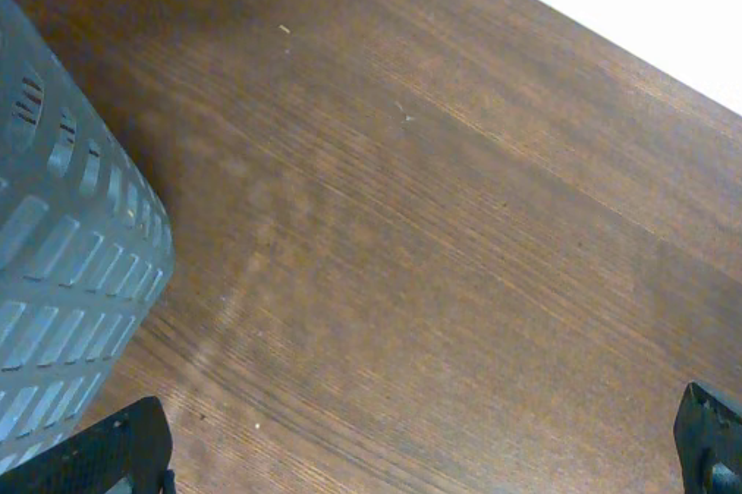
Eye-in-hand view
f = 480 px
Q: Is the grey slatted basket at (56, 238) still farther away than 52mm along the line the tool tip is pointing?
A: yes
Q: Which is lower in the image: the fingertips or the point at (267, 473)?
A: the point at (267, 473)
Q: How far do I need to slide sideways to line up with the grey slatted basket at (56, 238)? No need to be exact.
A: left 14cm
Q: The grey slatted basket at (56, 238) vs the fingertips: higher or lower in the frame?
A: higher
